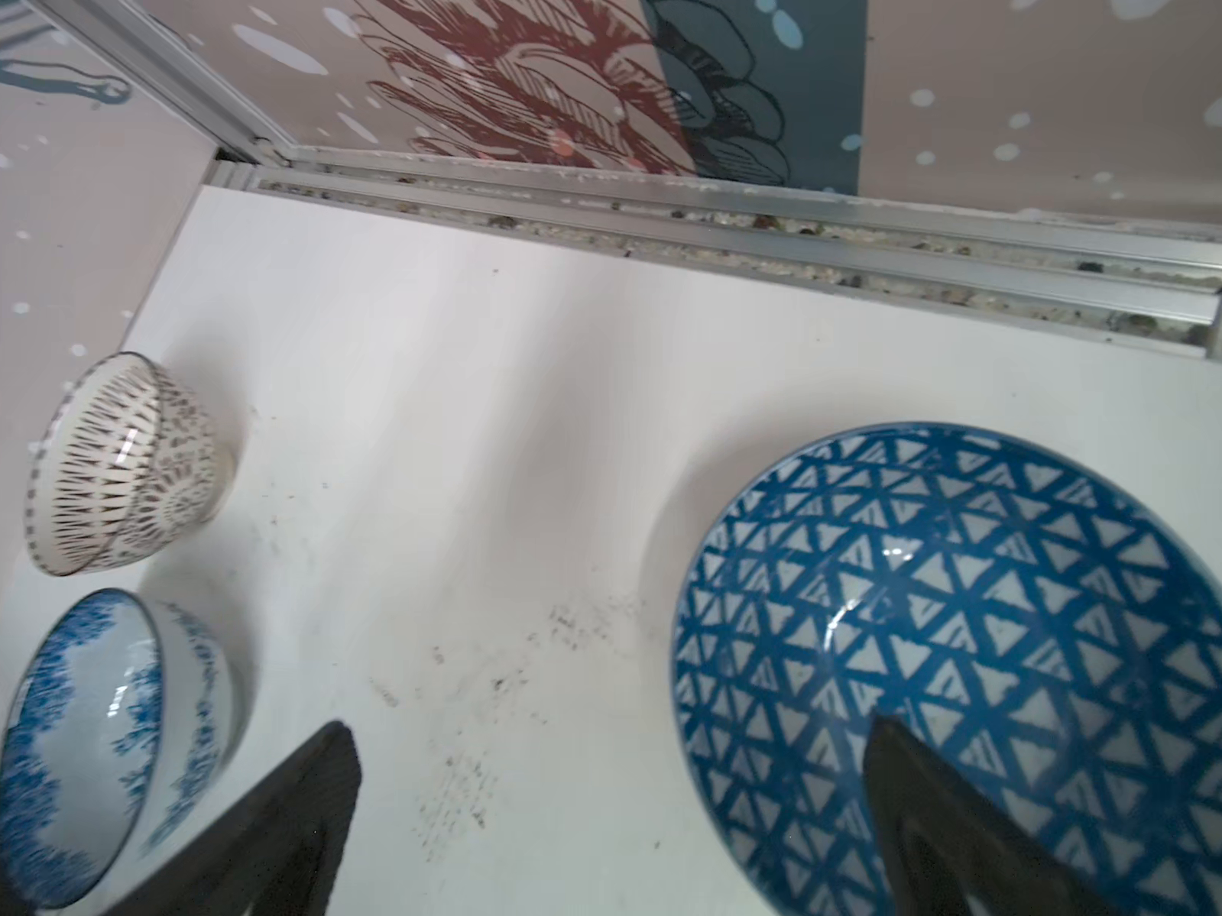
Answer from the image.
Q: If the image were cropped to keep only x < width / 2, would the part of the blue triangle-patterned bowl seen at (975,659) be cut out?
(a) yes
(b) no
A: (a) yes
Q: If the robot kept only the left half of the image, would the part of the blue triangle-patterned bowl seen at (975,659) still be visible?
(a) no
(b) yes
A: (a) no
Q: Which side of the frame, right or left, holds the blue floral bowl seen at (110,738)?
(a) left
(b) right
A: (a) left
